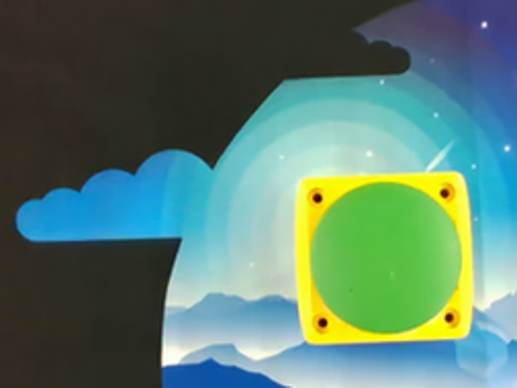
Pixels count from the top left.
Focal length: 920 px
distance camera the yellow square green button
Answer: 362 millimetres
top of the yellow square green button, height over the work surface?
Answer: 81 millimetres
